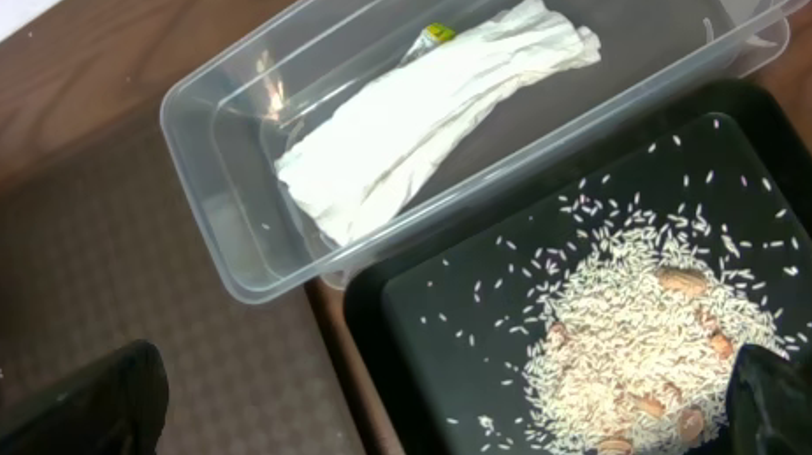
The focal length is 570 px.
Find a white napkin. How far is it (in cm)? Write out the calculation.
Pixel: (357, 169)
Opposite edges: (302, 210), (559, 14)
Size in the image = √((559 − 302)² + (210 − 14)²) = 323 px
Actual size ≈ 19.6 cm
Distance from the camera = focal length × actual size / size in the image = 570 × 19.6 / 323 = 34.6 cm
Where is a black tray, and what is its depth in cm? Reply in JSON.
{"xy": [435, 378], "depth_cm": 36.5}
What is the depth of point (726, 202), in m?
0.330
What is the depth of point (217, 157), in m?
0.331
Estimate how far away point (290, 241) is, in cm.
35.0
